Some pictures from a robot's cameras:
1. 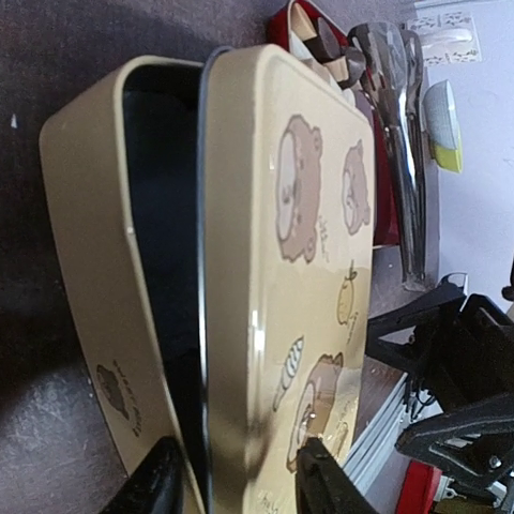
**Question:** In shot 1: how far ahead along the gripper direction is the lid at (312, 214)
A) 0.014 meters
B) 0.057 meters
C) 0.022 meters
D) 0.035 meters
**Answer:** D) 0.035 meters

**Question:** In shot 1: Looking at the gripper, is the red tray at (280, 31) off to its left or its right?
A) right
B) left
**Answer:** A) right

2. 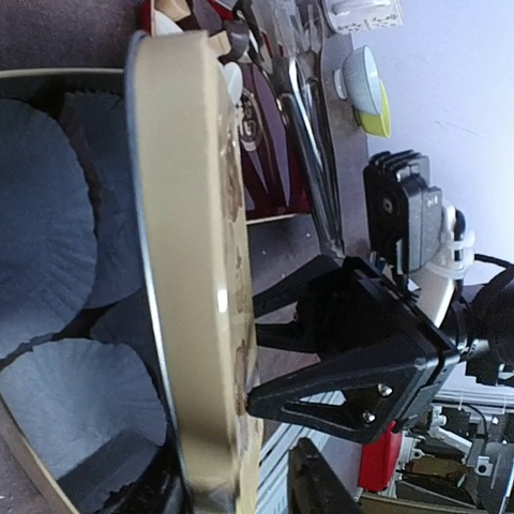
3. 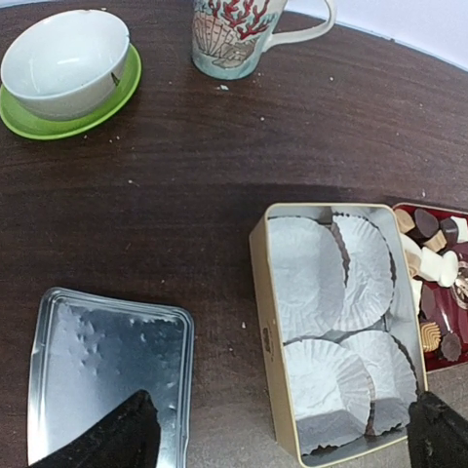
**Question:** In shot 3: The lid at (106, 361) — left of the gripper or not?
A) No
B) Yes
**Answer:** B) Yes

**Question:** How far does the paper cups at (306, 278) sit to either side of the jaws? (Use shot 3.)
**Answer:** 0.019 meters to the right

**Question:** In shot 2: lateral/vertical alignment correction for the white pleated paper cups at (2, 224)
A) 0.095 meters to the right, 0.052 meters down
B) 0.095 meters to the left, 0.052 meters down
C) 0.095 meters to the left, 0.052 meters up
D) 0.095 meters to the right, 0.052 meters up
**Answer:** C) 0.095 meters to the left, 0.052 meters up

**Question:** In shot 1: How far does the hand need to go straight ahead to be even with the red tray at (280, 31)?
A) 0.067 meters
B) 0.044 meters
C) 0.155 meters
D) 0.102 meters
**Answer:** C) 0.155 meters

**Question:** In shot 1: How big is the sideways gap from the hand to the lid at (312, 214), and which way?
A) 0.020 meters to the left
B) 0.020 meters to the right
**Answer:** B) 0.020 meters to the right

